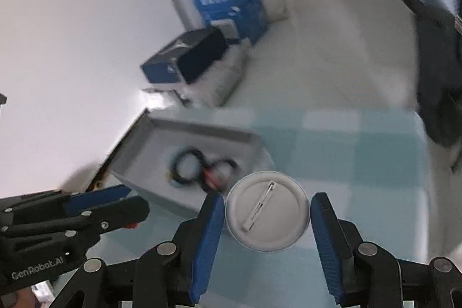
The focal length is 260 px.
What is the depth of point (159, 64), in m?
1.002
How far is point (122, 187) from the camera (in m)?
0.181
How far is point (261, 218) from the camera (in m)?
0.117
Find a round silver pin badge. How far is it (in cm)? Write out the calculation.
Position in the image: (268, 211)
Opposite edges: (267, 170), (267, 252)
Span in pixels = 252 - 170 = 82 px
Real span ≈ 4.0 cm
Depth = focal length · real span / span in pixels = 260 · 4.0 / 82 = 12.7 cm
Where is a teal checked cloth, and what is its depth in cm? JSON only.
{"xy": [346, 143], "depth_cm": 29.5}
